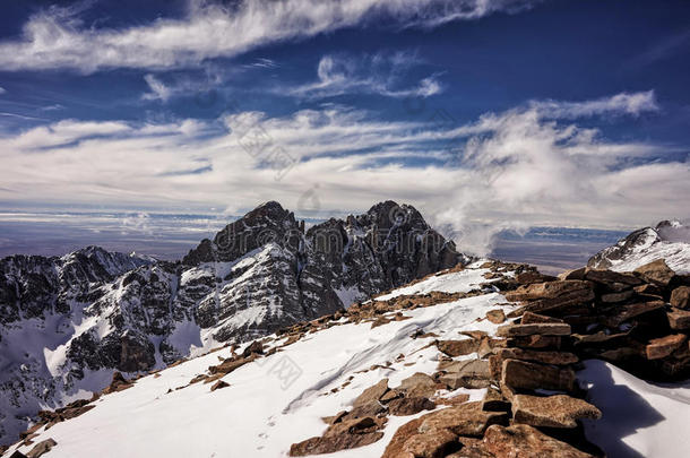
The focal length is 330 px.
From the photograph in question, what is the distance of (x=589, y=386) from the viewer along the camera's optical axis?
39.0 feet

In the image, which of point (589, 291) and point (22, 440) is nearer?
point (589, 291)

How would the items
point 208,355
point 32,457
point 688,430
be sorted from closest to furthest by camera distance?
point 688,430, point 32,457, point 208,355

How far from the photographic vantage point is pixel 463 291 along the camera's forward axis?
1521 inches

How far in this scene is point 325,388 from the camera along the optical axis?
59.7ft

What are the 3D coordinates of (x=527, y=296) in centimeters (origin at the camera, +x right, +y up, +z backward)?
(871, -324, -1583)

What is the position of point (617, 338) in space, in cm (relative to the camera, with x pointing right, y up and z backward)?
(1101, -444, -1343)

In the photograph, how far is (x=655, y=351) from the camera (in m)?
12.8

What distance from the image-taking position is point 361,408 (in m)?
13.8

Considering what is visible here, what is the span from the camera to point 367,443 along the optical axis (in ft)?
37.9

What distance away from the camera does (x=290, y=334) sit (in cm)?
3462

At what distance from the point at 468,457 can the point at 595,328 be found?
30.5ft

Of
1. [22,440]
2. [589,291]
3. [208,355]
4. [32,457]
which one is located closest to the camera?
[589,291]

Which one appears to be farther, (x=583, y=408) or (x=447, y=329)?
(x=447, y=329)

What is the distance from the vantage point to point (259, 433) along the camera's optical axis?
48.5ft

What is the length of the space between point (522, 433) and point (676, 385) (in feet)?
26.0

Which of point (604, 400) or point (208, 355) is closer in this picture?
point (604, 400)

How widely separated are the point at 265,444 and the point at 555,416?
1085 centimetres

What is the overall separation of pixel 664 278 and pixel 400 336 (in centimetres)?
1380

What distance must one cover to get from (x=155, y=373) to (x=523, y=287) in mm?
36649

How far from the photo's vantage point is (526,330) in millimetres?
12492

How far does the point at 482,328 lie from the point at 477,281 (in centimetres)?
2492

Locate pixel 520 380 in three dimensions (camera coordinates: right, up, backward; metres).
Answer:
(6.06, -5.22, -11.43)
